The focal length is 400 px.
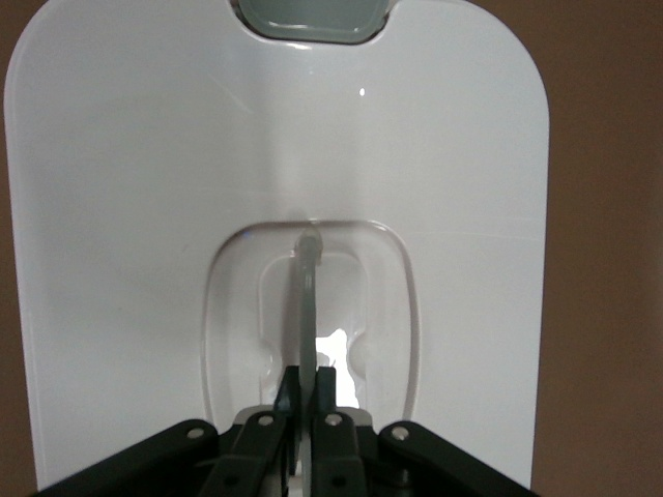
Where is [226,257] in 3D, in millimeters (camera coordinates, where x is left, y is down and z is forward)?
(49, 2, 180)

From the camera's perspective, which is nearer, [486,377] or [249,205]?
[249,205]

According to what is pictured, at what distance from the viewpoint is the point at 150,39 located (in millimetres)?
161

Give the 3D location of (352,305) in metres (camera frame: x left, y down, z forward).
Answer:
(-0.009, 0.025, 0.192)

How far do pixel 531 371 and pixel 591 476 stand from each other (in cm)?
35.6

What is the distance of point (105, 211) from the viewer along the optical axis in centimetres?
16.6

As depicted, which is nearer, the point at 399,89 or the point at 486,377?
the point at 399,89

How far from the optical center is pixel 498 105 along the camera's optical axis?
19.3cm

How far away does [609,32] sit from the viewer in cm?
39.4

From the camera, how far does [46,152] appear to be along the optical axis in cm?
15.7

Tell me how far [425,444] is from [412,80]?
0.152 meters

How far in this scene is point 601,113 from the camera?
1.320ft

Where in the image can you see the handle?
(309,300)

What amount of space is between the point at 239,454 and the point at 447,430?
137mm

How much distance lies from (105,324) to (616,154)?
1.559 feet

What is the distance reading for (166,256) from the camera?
0.175 m

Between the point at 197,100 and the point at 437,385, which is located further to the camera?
the point at 437,385

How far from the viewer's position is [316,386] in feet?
0.475
